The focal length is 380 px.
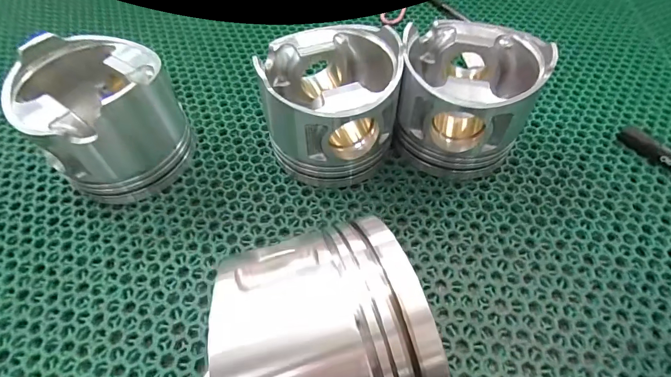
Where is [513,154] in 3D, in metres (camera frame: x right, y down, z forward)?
(0.165, -0.032, 0.350)

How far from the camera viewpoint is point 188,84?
1.363 feet

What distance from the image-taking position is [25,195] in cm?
33.1

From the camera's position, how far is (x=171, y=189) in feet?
1.10

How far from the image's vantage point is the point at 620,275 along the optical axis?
0.28 m

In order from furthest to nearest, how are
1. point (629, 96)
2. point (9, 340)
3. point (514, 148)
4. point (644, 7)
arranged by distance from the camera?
point (644, 7) > point (629, 96) > point (514, 148) > point (9, 340)

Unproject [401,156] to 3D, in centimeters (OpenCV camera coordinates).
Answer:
(6.2, -3.0, 35.3)

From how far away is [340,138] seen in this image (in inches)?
11.91

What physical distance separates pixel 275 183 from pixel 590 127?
30.9 centimetres

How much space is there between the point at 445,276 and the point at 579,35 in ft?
1.22

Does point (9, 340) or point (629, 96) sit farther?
point (629, 96)

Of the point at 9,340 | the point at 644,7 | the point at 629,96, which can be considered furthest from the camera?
the point at 644,7

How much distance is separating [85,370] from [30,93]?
0.674 ft

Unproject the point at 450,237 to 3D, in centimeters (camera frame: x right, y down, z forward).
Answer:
(9.2, 3.9, 30.4)

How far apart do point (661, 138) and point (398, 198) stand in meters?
0.26

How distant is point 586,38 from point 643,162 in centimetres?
19.5

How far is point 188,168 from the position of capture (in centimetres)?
34.6

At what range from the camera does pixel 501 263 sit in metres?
0.29

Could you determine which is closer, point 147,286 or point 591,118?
point 147,286

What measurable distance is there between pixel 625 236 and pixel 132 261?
39.0cm

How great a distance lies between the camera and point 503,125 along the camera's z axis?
0.931 feet

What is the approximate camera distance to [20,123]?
26.3 centimetres
